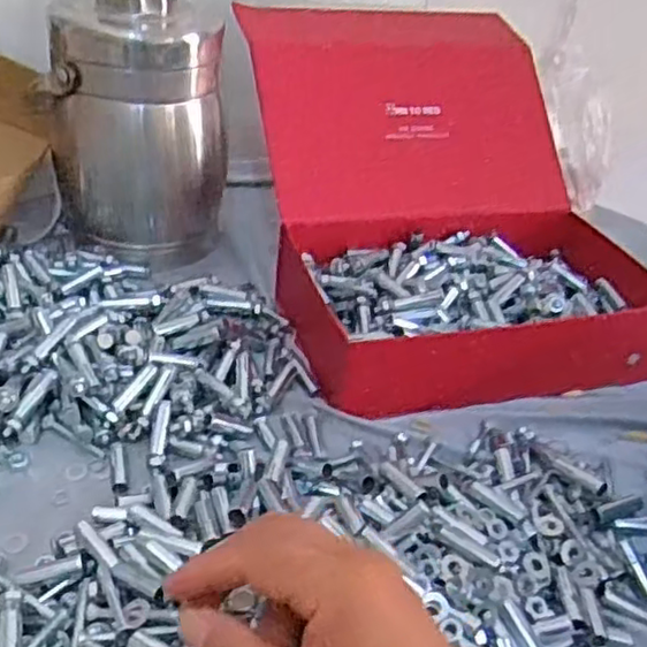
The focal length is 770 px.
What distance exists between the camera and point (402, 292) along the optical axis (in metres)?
0.638

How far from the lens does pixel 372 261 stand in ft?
2.178

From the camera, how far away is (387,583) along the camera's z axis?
298 mm

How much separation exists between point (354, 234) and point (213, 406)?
221 millimetres

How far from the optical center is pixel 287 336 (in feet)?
2.175

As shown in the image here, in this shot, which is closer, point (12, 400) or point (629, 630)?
point (629, 630)

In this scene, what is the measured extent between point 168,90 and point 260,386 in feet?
0.913

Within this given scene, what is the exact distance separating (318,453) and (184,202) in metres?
0.302

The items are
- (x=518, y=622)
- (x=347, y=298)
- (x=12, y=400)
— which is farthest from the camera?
(x=347, y=298)

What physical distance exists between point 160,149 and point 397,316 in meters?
0.272

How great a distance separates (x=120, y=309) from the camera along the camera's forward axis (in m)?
0.630

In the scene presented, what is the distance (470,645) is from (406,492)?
0.327ft

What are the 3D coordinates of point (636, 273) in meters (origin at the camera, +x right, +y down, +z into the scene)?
(0.273, -0.043, 0.686)

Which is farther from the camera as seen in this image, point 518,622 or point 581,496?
point 581,496

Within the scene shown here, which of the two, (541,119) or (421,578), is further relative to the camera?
(541,119)

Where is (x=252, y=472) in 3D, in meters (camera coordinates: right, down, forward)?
(-0.046, 0.097, 0.498)

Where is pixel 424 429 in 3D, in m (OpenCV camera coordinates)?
(0.077, 0.081, 0.588)

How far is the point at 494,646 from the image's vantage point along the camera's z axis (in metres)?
0.415

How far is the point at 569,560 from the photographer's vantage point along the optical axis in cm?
47.6

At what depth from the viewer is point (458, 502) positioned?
49.2cm

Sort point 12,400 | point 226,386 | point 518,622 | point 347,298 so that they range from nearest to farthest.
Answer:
point 518,622 → point 12,400 → point 226,386 → point 347,298

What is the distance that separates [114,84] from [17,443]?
0.306 m

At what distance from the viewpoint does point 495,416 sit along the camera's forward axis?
611 millimetres
